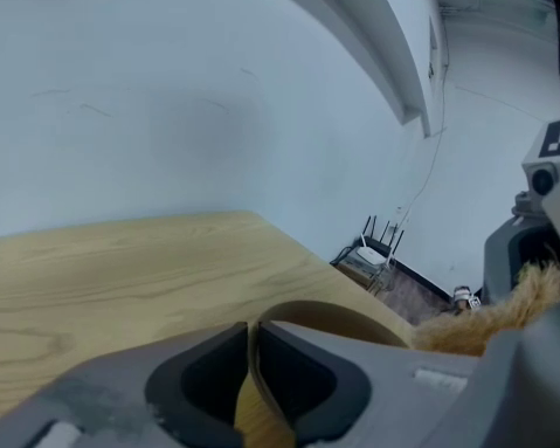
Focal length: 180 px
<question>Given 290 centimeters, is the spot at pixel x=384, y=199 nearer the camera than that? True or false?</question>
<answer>True.</answer>
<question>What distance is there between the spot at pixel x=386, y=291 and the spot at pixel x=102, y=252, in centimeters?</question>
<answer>170.4 centimeters.</answer>
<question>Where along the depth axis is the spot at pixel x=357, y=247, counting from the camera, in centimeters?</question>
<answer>123.8 centimeters.</answer>
